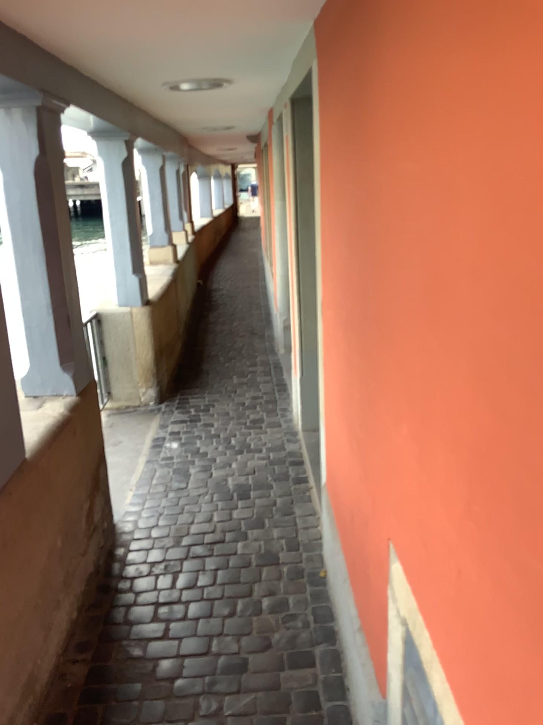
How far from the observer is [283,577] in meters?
2.43

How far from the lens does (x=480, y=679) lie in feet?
2.49

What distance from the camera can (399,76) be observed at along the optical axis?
3.24 feet

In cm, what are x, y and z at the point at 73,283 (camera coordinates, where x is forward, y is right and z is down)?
(249, -82, -30)

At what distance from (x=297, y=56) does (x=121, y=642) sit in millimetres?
2344

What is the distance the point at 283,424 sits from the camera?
4.00 m

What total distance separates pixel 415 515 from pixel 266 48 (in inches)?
73.3

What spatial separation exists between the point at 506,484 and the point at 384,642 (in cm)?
93

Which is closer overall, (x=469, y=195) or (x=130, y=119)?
(x=469, y=195)

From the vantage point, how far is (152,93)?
303 cm

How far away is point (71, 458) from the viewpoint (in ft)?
7.60

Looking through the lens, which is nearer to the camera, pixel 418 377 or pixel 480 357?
pixel 480 357

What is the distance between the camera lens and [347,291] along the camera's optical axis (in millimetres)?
1615

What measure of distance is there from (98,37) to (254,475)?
7.41ft

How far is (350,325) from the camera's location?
5.19 ft

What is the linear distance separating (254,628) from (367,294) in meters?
1.43

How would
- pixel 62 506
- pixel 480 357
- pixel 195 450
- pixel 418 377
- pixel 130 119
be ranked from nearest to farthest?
1. pixel 480 357
2. pixel 418 377
3. pixel 62 506
4. pixel 130 119
5. pixel 195 450

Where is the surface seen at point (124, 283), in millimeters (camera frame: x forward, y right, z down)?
(4195, -1031, -503)

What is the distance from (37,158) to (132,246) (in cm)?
195

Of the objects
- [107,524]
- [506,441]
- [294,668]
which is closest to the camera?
[506,441]

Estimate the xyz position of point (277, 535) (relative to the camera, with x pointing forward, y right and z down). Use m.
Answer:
(2.74, 0.03, 0.83)

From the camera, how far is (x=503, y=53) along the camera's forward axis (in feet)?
1.94

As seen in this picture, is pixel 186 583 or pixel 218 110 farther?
pixel 218 110
